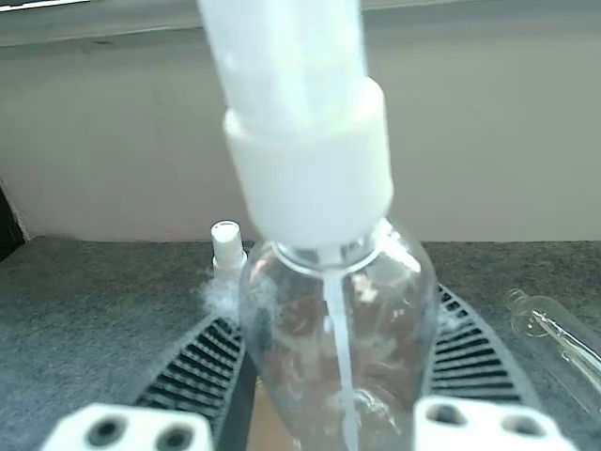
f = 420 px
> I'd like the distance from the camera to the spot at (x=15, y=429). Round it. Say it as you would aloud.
thirty-two centimetres
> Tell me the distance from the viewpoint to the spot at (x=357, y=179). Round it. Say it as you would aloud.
seven centimetres
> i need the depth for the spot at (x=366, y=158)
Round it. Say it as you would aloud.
seven centimetres
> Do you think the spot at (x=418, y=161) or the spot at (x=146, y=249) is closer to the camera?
the spot at (x=418, y=161)
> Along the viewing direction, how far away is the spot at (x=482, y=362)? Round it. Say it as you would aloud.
nine centimetres
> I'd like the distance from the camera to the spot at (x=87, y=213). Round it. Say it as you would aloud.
fifty-four centimetres
